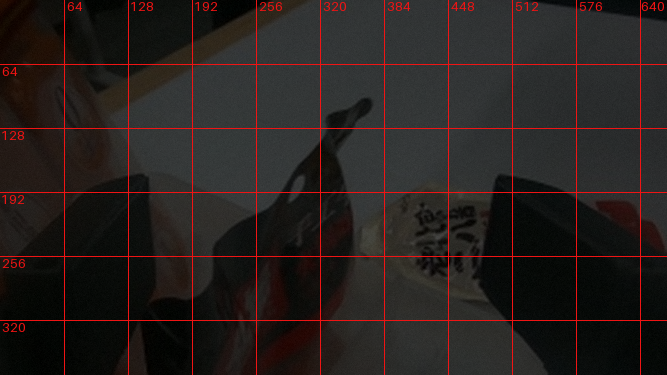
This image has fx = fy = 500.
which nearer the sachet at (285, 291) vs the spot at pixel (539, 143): the sachet at (285, 291)
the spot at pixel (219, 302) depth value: 97mm
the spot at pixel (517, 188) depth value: 100mm
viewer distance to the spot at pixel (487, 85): 457mm
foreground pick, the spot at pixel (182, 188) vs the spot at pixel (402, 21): the spot at pixel (182, 188)
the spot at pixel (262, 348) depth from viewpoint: 140mm
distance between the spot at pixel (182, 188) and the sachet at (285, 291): 147mm
